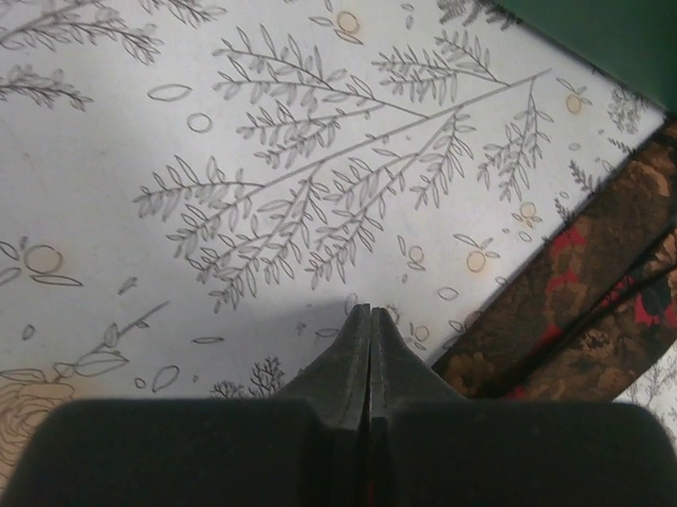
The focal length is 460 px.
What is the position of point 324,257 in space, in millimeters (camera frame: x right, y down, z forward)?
(-4, 1, 149)

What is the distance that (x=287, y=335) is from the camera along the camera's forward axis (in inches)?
5.68

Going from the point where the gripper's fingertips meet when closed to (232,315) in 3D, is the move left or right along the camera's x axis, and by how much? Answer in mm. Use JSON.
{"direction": "left", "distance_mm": 43}

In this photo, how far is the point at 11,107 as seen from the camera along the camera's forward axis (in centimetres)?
12.2

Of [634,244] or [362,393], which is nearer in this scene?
[362,393]

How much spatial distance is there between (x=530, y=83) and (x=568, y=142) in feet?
0.10

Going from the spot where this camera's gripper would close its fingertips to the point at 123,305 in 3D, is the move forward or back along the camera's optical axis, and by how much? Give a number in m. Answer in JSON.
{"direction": "back", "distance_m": 0.019}

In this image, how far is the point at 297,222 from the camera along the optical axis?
14.7cm

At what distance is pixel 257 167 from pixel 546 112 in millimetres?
125

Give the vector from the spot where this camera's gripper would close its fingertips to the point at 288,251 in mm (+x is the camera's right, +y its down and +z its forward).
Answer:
(-27, -21, -3)

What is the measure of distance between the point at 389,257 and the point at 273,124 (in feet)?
0.19

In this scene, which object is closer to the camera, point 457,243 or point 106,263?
point 106,263

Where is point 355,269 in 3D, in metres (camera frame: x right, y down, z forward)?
(0.006, 0.006, 0.153)

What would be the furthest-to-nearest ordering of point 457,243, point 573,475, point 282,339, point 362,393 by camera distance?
point 457,243, point 282,339, point 362,393, point 573,475

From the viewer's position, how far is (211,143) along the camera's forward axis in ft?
0.46

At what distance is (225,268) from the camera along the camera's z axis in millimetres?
139

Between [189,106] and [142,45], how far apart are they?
0.065 feet

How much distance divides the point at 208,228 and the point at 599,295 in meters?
0.16

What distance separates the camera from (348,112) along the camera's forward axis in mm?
154

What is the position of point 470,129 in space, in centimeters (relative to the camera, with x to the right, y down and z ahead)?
(5.1, -4.8, 17.1)

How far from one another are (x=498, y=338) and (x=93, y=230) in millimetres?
138

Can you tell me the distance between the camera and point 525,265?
0.18 m

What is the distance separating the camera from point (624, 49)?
17.3 cm

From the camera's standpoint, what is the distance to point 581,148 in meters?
0.19

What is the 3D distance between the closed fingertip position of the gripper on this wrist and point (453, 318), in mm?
36

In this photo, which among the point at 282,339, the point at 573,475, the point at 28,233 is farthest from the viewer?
the point at 282,339

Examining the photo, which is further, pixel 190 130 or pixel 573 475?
pixel 190 130
